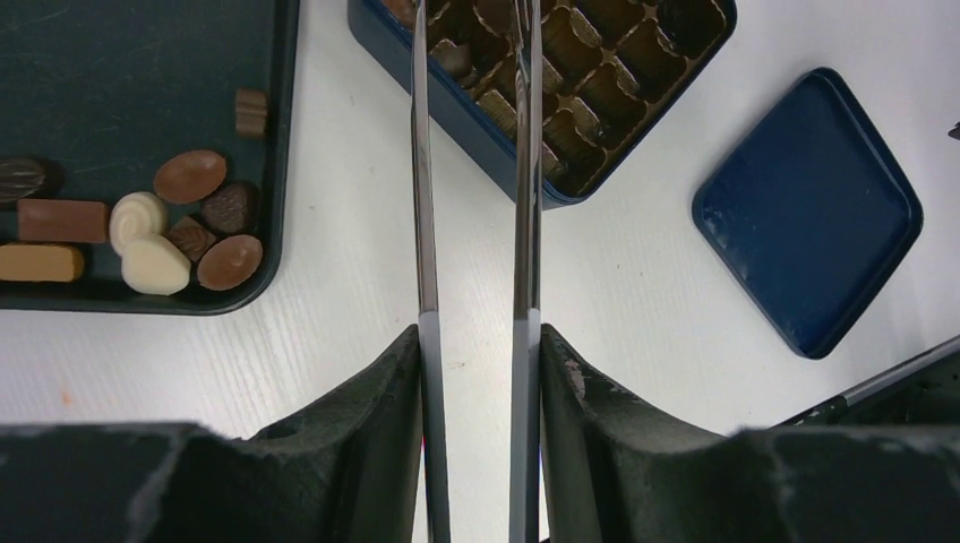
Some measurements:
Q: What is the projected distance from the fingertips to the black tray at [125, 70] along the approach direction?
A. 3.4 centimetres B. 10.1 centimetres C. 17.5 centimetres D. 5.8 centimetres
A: C
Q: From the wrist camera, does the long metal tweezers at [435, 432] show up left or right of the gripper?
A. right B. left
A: B
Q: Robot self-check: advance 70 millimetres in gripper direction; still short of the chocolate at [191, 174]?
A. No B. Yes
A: B
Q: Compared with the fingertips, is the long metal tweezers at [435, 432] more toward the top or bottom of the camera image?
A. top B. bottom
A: B
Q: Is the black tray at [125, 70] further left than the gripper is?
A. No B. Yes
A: B
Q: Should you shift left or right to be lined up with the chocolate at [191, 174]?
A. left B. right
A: A
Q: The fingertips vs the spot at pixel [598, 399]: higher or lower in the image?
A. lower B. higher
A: B
